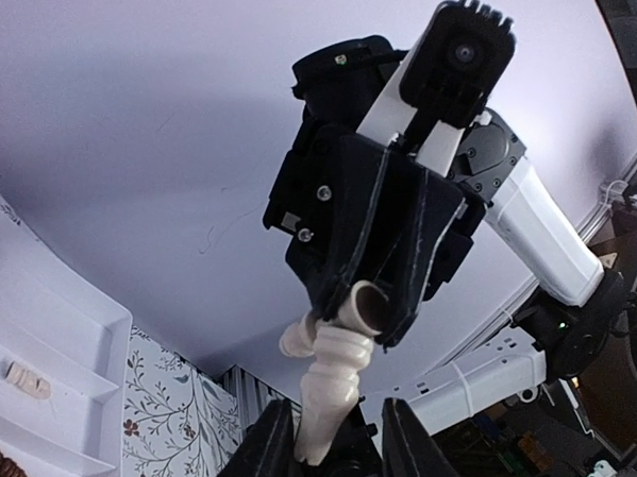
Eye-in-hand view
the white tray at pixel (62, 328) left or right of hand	Left
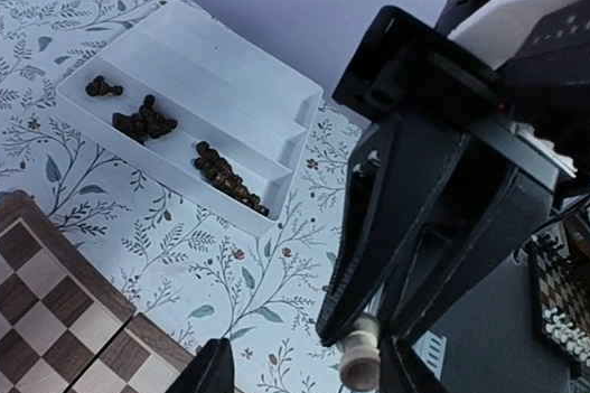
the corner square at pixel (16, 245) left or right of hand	Left
